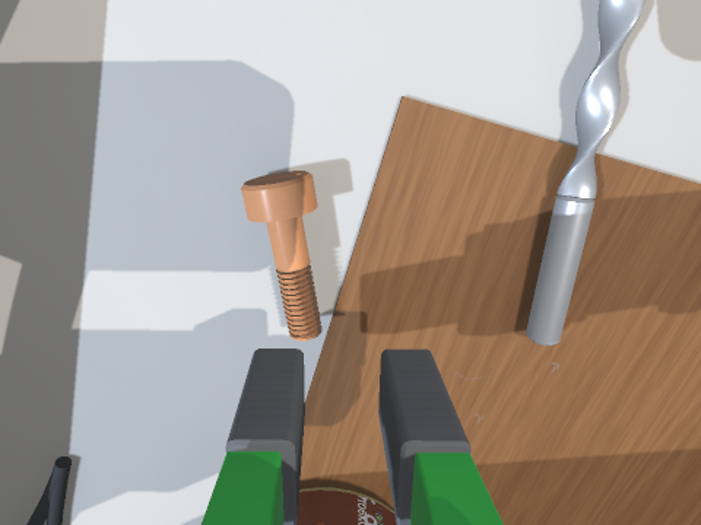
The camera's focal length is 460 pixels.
Relative to the camera, the bolt near 288,242 sits at a depth of 10 centimeters.
Along the camera's viewing axis, pixel 568,423 is 13 centimeters out.
The camera is separated from pixel 246,292 by 11 centimeters.
